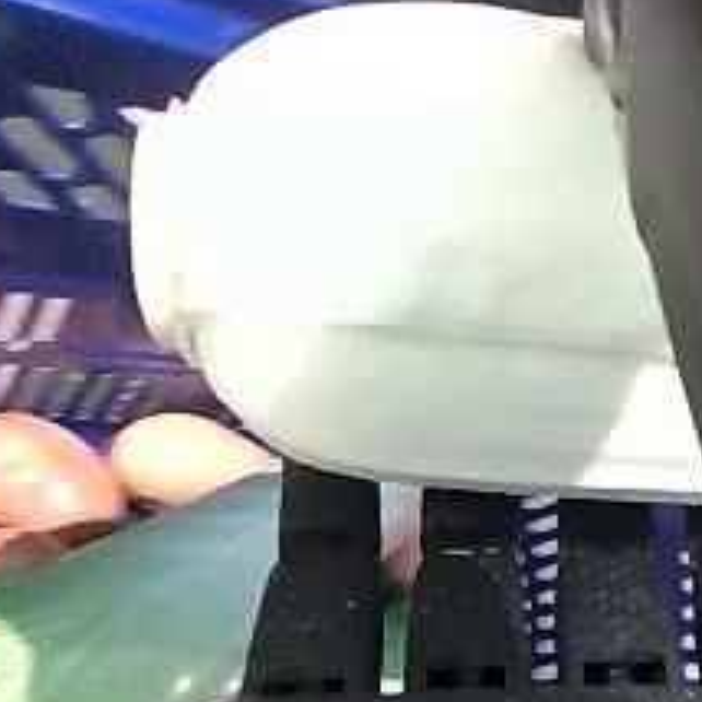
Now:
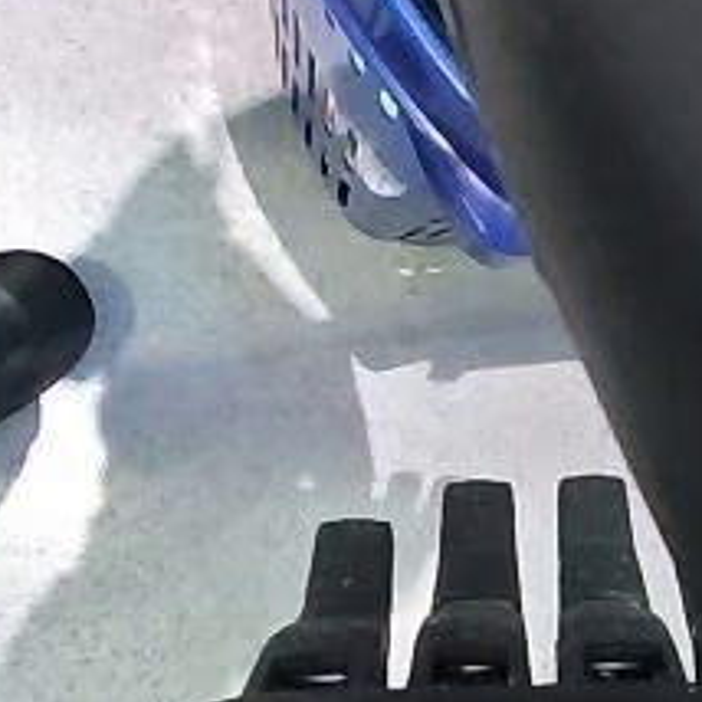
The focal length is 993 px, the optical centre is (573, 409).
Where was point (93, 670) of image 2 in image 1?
out of view
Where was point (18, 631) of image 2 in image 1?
out of view
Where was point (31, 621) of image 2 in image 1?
out of view
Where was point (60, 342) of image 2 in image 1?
out of view
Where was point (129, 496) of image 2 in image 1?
out of view
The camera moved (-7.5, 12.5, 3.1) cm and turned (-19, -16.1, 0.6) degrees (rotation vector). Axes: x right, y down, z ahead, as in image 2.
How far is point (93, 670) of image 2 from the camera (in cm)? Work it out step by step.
In image 1: out of view, so can't triangulate
Depth ≈ 48.3 cm
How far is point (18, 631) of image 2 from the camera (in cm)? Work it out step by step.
In image 1: out of view, so can't triangulate
Depth ≈ 47.3 cm
